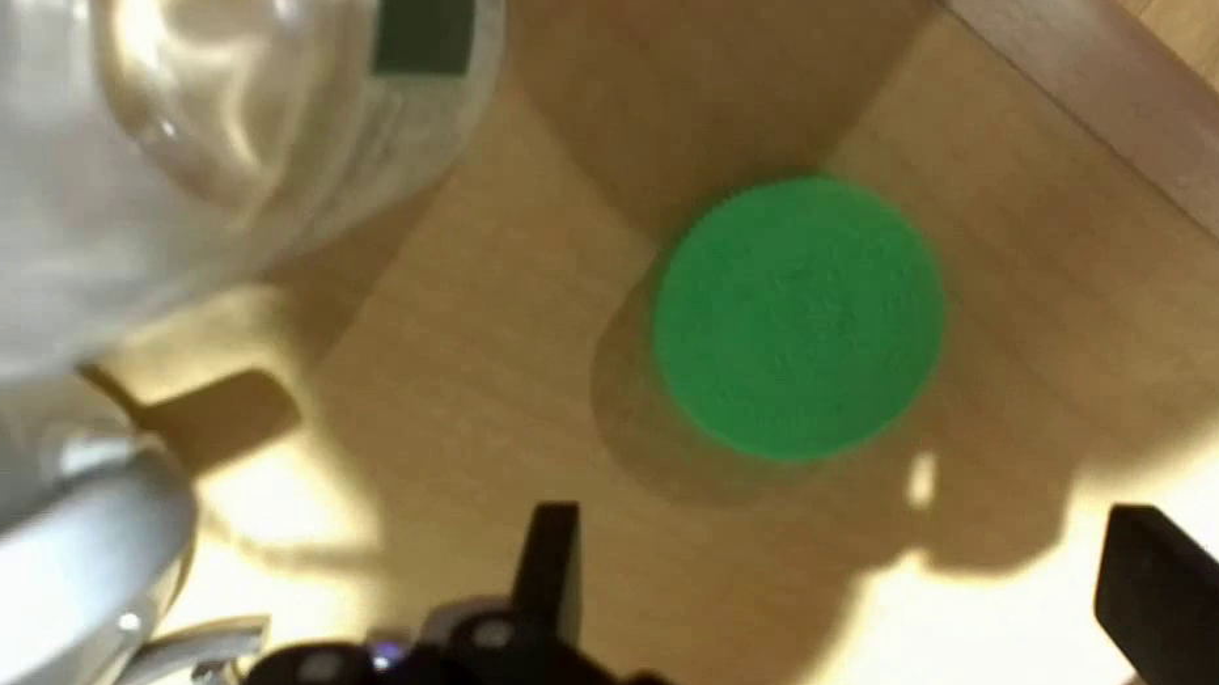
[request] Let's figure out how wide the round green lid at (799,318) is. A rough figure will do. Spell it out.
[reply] sixty millimetres
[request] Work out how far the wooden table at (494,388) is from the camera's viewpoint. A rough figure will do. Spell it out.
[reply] two hundred fifteen millimetres
